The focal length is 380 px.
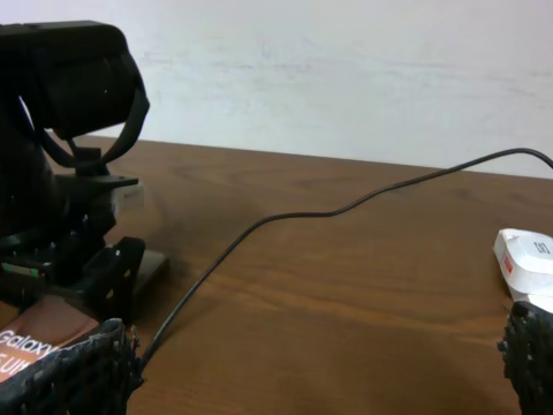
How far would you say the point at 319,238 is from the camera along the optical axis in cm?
42.2

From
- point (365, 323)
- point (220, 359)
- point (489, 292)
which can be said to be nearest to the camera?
point (220, 359)

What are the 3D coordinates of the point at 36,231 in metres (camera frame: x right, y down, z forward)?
(-0.158, 0.016, 0.259)

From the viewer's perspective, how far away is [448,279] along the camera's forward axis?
35.3 cm

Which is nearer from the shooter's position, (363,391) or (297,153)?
(363,391)

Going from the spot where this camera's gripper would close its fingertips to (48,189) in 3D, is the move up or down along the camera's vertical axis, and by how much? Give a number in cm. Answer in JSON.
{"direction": "up", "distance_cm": 4.6}

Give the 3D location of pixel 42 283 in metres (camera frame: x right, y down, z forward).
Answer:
(-0.157, 0.051, 0.264)

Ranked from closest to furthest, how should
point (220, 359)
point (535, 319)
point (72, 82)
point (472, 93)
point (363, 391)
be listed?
point (535, 319)
point (72, 82)
point (363, 391)
point (220, 359)
point (472, 93)

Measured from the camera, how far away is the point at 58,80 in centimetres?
23.2

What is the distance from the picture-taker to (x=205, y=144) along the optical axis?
66.3cm

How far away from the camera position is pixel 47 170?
0.262 m

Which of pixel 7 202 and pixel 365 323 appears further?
pixel 365 323

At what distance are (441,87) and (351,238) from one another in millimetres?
260

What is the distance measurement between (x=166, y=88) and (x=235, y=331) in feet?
1.511

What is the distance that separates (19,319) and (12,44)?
22.2cm

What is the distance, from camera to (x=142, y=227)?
45.1 centimetres

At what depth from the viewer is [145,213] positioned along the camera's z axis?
1.573 ft

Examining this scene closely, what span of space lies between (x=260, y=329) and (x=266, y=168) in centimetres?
31.1

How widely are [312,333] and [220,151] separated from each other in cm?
40.9

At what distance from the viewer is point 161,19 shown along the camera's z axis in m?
0.577

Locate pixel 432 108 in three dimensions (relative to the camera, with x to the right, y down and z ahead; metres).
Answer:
(0.224, -0.141, 0.517)

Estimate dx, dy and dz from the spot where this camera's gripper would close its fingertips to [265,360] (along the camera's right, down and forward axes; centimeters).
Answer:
(-1.5, 8.2, 19.3)

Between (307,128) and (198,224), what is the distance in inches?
9.57

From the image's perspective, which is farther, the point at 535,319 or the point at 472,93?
the point at 472,93

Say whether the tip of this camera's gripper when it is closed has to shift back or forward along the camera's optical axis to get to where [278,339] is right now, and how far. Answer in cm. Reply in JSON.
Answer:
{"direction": "forward", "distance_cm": 20.9}

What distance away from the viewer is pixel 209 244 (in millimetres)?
416

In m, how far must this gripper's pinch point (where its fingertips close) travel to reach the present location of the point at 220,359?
0.218
